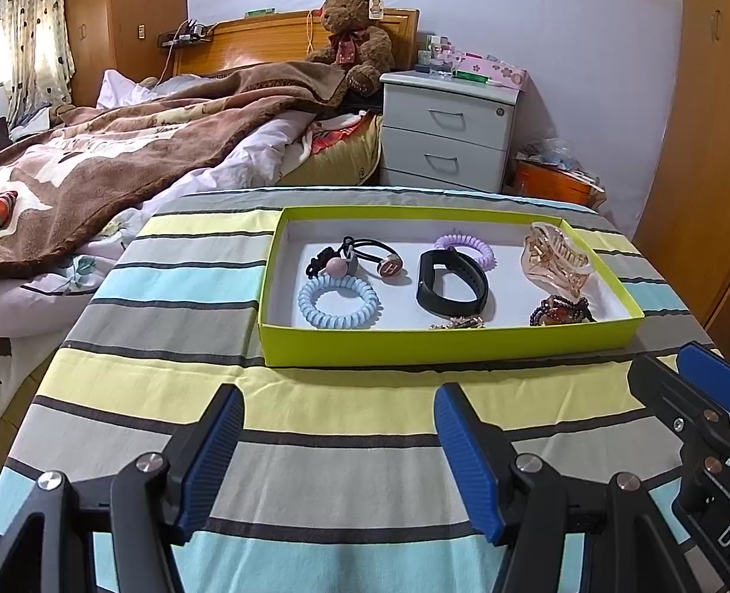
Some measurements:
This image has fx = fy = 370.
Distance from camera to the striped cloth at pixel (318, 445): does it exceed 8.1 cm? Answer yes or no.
Yes
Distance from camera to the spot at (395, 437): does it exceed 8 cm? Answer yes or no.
Yes
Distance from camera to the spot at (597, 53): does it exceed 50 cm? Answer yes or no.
Yes
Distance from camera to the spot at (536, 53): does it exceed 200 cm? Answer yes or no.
No
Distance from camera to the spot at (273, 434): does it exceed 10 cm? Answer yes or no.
Yes
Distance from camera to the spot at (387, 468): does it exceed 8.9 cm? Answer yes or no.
Yes
